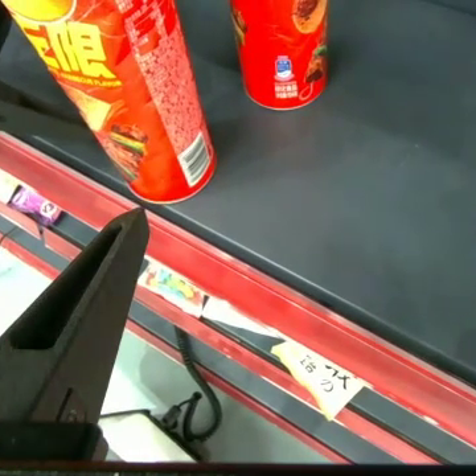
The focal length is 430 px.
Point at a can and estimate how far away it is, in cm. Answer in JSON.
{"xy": [109, 44], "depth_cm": 18.0}
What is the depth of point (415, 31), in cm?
36.6
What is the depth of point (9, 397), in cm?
6.5
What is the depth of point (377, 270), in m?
0.27
